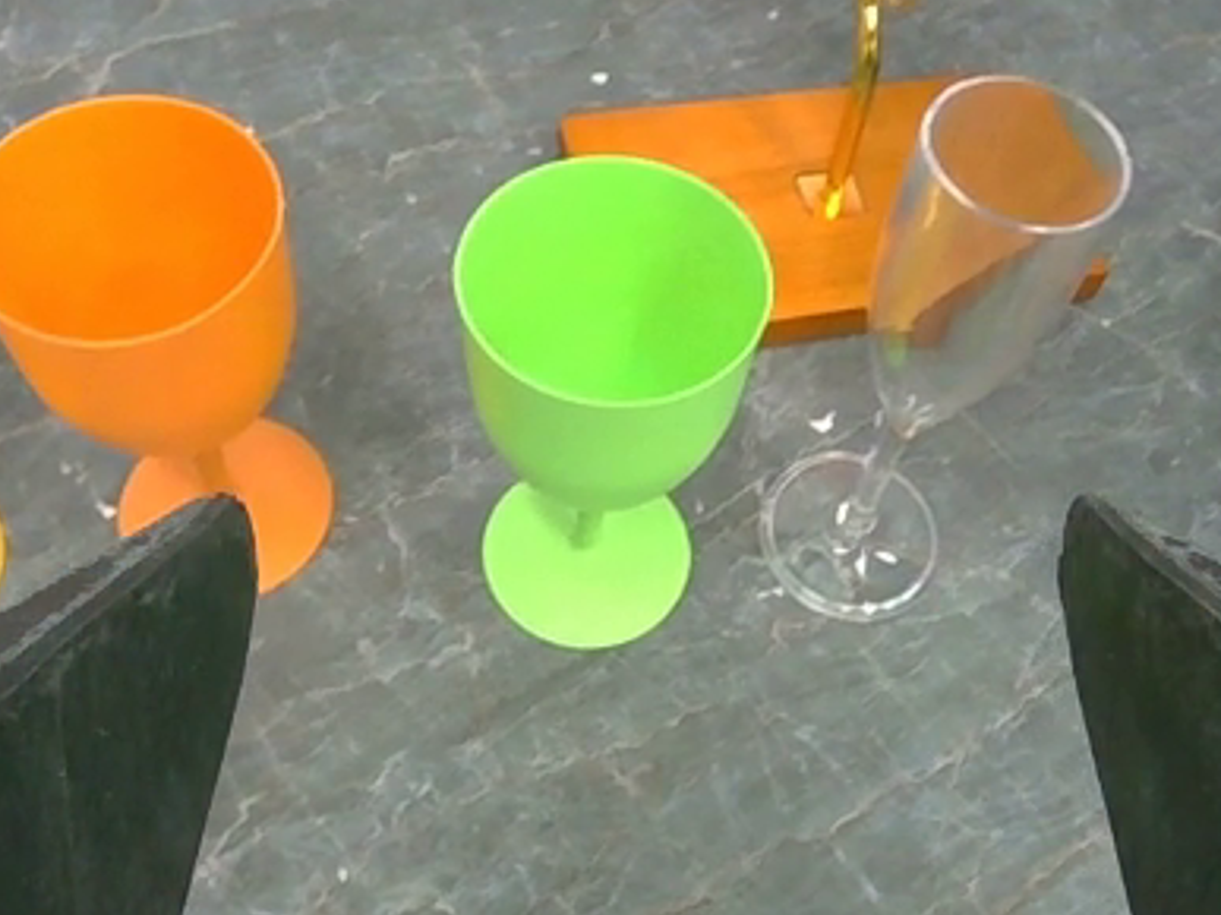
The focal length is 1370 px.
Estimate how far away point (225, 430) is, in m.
0.393
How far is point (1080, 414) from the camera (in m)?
0.555
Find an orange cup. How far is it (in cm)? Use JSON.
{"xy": [118, 231], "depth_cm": 40.1}
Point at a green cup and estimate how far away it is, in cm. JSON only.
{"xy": [610, 272], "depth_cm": 40.7}
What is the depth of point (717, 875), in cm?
43.8
